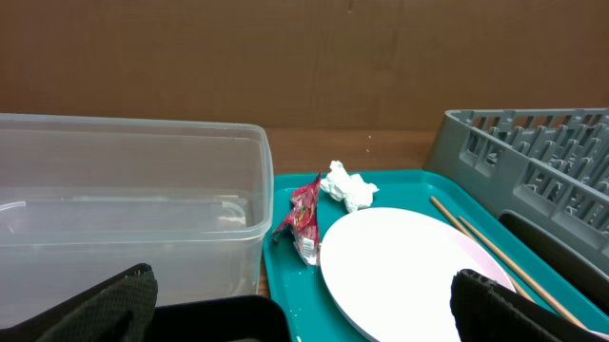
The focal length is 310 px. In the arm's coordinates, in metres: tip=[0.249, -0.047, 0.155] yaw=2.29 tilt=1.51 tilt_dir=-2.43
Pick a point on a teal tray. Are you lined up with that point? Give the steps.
Teal tray: pixel (318, 323)
Spot straight below the gripper: below the image
Offset right in the image ≈ 0.031 m
Offset up in the image ≈ 0.094 m
Image right, in the arm's axes = (cos(yaw), sin(yaw)) = (cos(2.29), sin(2.29)) = (-0.659, 0.752)
Image up, in the arm's axes = (-sin(yaw), cos(yaw)) = (-0.752, -0.659)
Move = offset right × image right + offset up × image up = 0.031 × (-0.659, 0.752) + 0.094 × (-0.752, -0.659) = (-0.091, -0.039) m
Target = tip + move = (0.249, -0.047) + (-0.091, -0.039) = (0.158, -0.086) m
Length of the move = √((-0.091)² + (-0.039)²) = 0.099 m
Lined up (within 0.02 m)? 0.099 ≥ 0.02, so no
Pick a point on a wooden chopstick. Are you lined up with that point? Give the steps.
Wooden chopstick: pixel (531, 283)
Spot straight below the gripper: below the image
Offset right in the image ≈ 0.260 m
Offset up in the image ≈ 0.155 m
Image right, in the arm's axes = (cos(yaw), sin(yaw)) = (cos(2.29), sin(2.29)) = (-0.659, 0.752)
Image up, in the arm's axes = (-sin(yaw), cos(yaw)) = (-0.752, -0.659)
Move = offset right × image right + offset up × image up = 0.260 × (-0.659, 0.752) + 0.155 × (-0.752, -0.659) = (-0.288, 0.093) m
Target = tip + move = (0.249, -0.047) + (-0.288, 0.093) = (-0.039, 0.046) m
Length of the move = √((-0.288)² + 0.093²) = 0.303 m
Lined up (within 0.02 m)? 0.303 ≥ 0.02, so no
